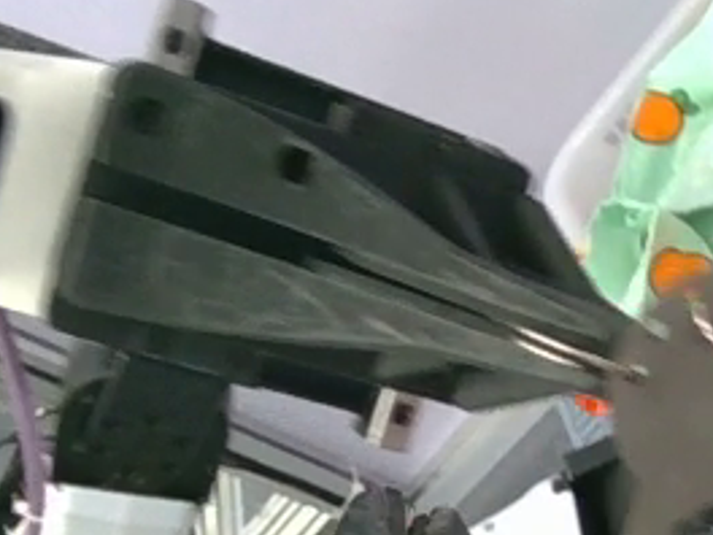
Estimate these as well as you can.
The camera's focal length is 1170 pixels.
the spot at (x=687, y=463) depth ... 20.7 centimeters
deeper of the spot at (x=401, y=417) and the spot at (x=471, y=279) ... the spot at (x=401, y=417)
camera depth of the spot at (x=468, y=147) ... 27.8 centimeters
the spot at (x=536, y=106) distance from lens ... 72.4 centimeters
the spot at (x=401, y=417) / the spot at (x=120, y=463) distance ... 14.8 centimeters
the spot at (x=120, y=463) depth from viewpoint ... 39.6 centimeters
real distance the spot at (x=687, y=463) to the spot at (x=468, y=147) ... 10.1 centimeters
